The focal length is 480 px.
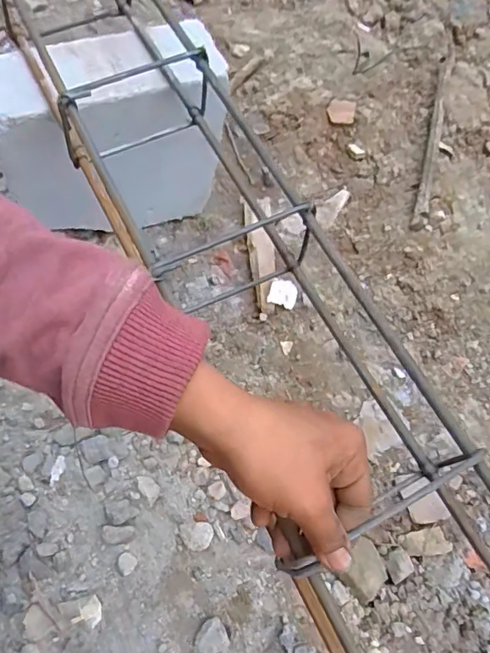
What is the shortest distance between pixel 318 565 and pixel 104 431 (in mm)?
353

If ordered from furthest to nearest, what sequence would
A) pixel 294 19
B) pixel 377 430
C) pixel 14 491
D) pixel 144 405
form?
pixel 294 19, pixel 377 430, pixel 14 491, pixel 144 405

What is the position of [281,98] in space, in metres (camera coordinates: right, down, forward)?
(0.049, -0.356, 0.880)

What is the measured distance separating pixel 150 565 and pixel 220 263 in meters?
0.413

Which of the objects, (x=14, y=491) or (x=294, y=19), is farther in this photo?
(x=294, y=19)

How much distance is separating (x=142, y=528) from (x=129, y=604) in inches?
3.25

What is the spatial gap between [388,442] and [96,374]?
45.7 centimetres

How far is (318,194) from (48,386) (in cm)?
62.4

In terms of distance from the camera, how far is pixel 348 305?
0.681 meters

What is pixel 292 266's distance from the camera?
0.445m

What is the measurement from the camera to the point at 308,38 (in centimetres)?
99.2

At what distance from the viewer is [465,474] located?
576 millimetres

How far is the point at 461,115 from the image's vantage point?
897 millimetres

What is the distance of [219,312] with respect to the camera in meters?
0.648

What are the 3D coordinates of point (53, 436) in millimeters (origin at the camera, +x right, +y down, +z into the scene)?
(-232, 137, 536)

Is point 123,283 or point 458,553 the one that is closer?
point 123,283

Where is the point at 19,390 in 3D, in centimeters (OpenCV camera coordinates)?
(-28.2, 8.3, 55.6)

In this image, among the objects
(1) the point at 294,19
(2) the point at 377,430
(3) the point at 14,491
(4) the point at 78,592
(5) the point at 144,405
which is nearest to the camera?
(5) the point at 144,405

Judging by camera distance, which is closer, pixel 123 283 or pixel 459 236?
pixel 123 283

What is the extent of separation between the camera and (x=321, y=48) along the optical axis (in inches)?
38.52

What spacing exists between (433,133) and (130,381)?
787 millimetres

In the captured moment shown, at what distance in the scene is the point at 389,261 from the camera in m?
0.725

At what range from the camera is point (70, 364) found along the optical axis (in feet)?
0.728
